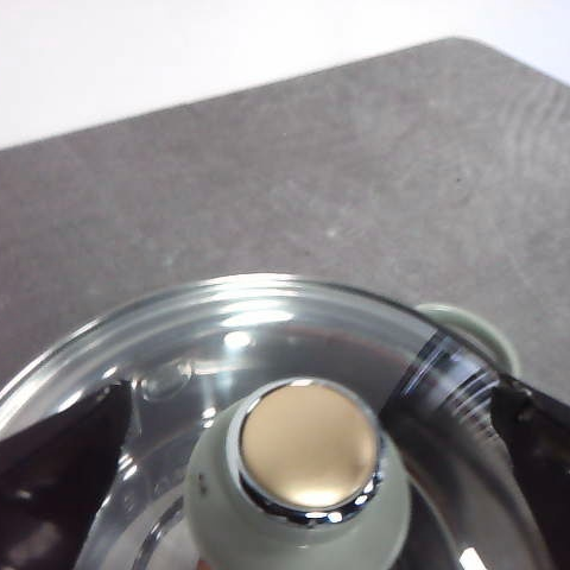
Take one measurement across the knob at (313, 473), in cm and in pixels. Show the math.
True size: about 6.9 cm
Edges: (188, 473), (405, 473)
Size in pixels = 405 - 188 = 217 px
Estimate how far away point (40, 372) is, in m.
0.221
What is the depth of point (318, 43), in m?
0.736
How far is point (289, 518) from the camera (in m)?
0.141
